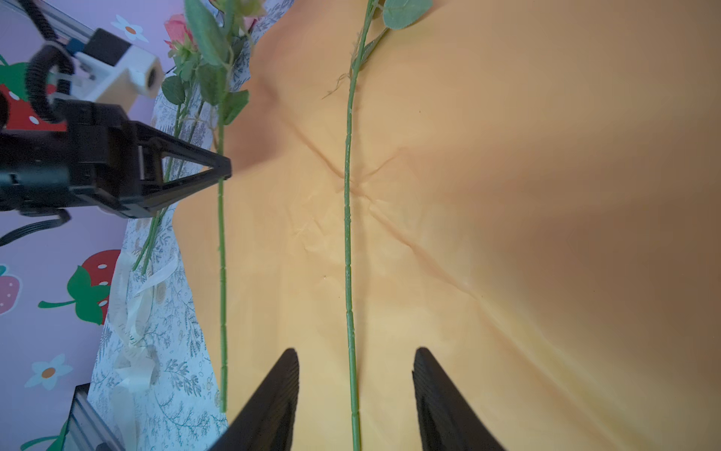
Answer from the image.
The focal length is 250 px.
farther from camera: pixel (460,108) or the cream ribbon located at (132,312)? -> That would be the cream ribbon located at (132,312).
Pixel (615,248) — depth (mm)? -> Approximately 143 millimeters.
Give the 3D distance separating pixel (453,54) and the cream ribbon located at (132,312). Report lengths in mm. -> About 606 millimeters, straight-line.
